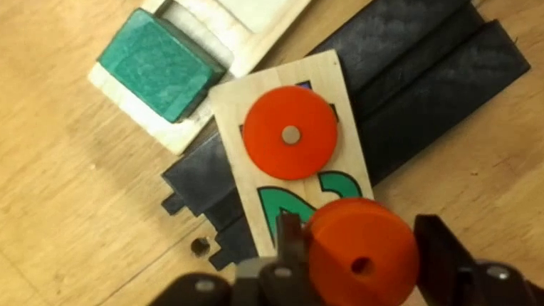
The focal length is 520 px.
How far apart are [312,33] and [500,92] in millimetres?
88

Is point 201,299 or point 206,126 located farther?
point 206,126

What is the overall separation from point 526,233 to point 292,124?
0.129 meters

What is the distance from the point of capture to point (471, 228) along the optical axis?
0.808 feet

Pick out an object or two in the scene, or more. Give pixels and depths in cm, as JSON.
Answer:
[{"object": "orange disc", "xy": [363, 237], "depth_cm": 15.5}, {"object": "peg", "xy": [292, 134], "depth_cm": 20.4}, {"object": "wooden board", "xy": [350, 155], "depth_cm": 21.3}, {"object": "black grooved slab", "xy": [442, 91], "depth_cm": 22.4}]

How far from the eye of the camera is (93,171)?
250mm

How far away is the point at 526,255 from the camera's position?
0.247m

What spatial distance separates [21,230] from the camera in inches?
10.08

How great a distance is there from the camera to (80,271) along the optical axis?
0.845 ft

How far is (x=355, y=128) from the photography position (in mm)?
229

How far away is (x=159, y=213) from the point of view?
0.252 metres

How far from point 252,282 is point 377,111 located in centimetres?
12.3

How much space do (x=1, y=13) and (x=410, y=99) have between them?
189mm

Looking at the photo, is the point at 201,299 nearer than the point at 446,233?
Yes

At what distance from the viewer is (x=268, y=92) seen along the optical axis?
0.662ft

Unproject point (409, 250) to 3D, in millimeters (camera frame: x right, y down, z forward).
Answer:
(41, 30, 156)

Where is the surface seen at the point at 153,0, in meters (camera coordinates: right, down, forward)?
(-0.051, -0.066, 0.228)

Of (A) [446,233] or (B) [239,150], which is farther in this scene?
(B) [239,150]
